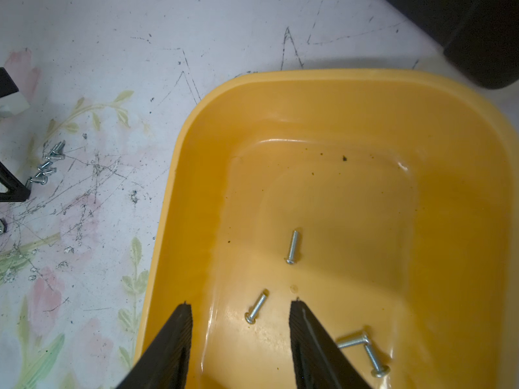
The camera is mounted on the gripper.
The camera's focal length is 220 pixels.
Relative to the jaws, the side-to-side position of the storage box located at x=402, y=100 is 8.1 cm right.
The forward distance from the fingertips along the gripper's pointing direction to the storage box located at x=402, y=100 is 5.4 cm.
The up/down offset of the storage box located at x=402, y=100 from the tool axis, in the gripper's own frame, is 7.6 cm up.
